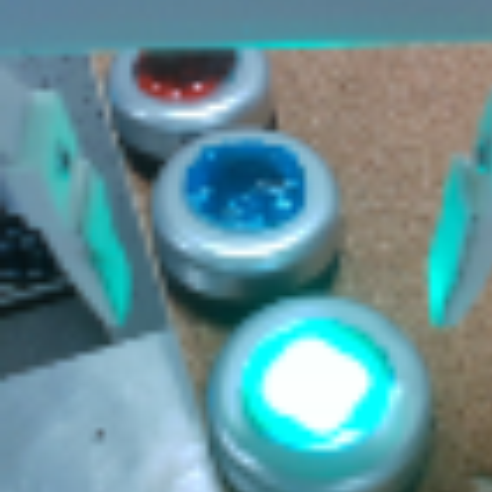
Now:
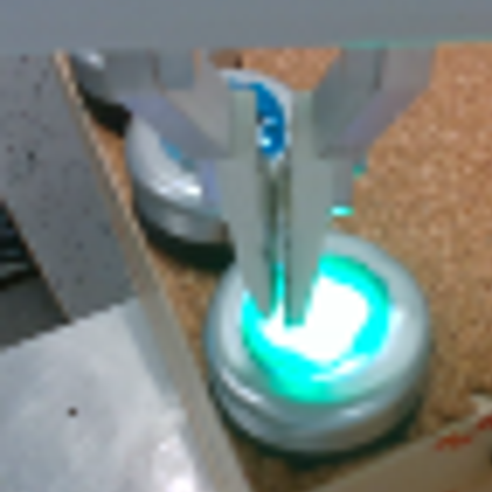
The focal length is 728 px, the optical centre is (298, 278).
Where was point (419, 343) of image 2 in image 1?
[418, 421]
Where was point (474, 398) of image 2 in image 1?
[475, 479]
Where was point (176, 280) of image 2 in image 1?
[190, 330]
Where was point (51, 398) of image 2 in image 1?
[79, 420]
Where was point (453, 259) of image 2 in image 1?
[466, 334]
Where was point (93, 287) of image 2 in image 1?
[134, 309]
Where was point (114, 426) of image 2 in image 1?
[136, 453]
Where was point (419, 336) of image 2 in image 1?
[418, 414]
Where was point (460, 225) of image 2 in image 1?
[476, 299]
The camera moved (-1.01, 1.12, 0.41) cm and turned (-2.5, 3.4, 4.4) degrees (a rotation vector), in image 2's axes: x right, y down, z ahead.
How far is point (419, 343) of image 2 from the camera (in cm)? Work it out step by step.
Match in image 1: (418, 421)
Lens distortion: small
Without the rotation = (418, 421) rotated by (2.5, -3.4, -4.4) degrees = (383, 379)
Disparity in x = 383 - 419 = -36 px
Pixels from centre = 383 - 298 = 85 px
Depth = (focal length * move right - pixels from centre * move ahead) / disparity = (728 * (-1.01) - 85 * 0.41) / (-36) = (-735.28 - 34.85) / (-36) = -770.13 / (-36) = 21.4 cm
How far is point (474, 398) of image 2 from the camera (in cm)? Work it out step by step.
Match in image 1: (475, 479)
Lens distortion: small
Without the rotation = (475, 479) rotated by (2.5, -3.4, -4.4) degrees = (442, 431)
Disparity in y = 431 - 398 = 33 px
Pixels from centre = 431 - 278 = 153 px
Depth = (focal length * move down - pixels from centre * move ahead) / disparity = (728 * 1.12 - 153 * 0.41) / 33 = (815.36 - 62.73) / 33 = 752.63 / 33 = 22.8 cm
